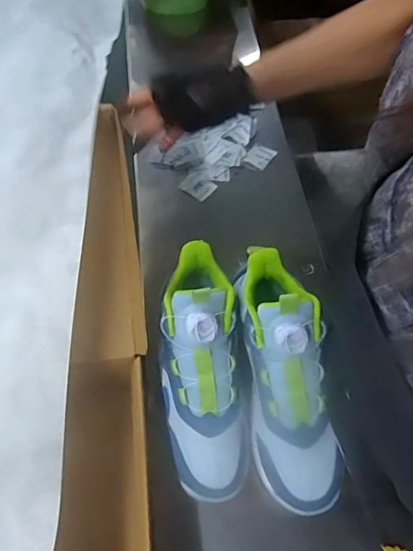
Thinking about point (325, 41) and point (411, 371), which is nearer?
point (411, 371)

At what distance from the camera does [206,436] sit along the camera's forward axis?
434 mm

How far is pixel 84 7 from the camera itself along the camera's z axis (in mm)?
498

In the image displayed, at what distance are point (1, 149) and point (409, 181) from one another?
0.347 metres

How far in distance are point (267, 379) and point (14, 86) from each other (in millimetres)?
382

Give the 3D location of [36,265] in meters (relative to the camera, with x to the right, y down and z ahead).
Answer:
(-0.150, -0.009, 0.382)

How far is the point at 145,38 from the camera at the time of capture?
910mm

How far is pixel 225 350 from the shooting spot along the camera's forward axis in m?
0.434

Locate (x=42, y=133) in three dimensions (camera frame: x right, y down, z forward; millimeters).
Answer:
(-157, -136, 410)

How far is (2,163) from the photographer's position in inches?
15.89

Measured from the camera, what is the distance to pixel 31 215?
39.0 centimetres

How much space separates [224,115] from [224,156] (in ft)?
0.658

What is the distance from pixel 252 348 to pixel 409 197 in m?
0.218

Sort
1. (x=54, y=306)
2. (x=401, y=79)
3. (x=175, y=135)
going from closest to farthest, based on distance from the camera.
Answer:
(x=401, y=79) → (x=54, y=306) → (x=175, y=135)

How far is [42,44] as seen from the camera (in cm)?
46.4

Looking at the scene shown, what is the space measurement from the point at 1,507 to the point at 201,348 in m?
0.210

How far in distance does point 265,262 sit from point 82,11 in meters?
0.360

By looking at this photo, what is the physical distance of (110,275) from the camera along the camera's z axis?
452 millimetres

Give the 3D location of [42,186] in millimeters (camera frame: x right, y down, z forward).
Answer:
(-152, -83, 398)

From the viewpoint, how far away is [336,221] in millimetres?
969

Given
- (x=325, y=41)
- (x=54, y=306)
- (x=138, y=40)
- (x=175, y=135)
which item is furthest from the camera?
(x=138, y=40)

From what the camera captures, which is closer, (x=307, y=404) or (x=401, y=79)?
(x=401, y=79)

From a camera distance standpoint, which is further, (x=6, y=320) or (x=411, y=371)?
(x=6, y=320)
